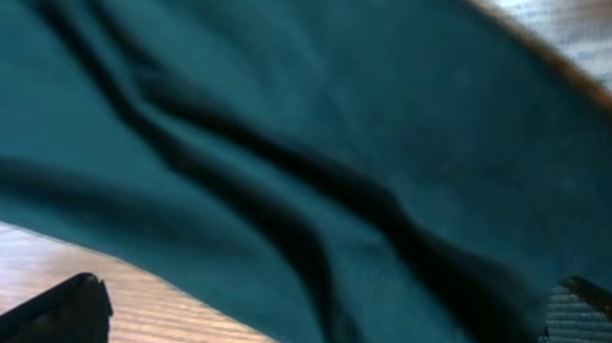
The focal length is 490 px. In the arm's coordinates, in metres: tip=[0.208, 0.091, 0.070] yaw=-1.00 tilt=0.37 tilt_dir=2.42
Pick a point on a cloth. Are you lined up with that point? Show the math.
Cloth: pixel (173, 80)
Spot straight below the gripper: (412, 116)
Gap right in the picture: about -0.095 m
Gap up in the picture: about -0.003 m
Picture right, in the arm's axes = (cos(yaw), sin(yaw)) = (cos(-1.00), sin(-1.00)) = (0.540, -0.841)
Picture up, in the arm's axes = (-sin(yaw), cos(yaw)) = (0.841, 0.540)
Move = gap right * picture right + gap up * picture up = -0.095 * (0.540, -0.841) + (-0.003) * (0.841, 0.540) = (-0.054, 0.078) m
Target = tip + move = (0.208, 0.091) + (-0.054, 0.078) = (0.154, 0.169) m
Length of the move = sqrt((-0.054)^2 + 0.078^2) = 0.095 m
Lined up (within 0.02 m)? 0.095 >= 0.02, so no
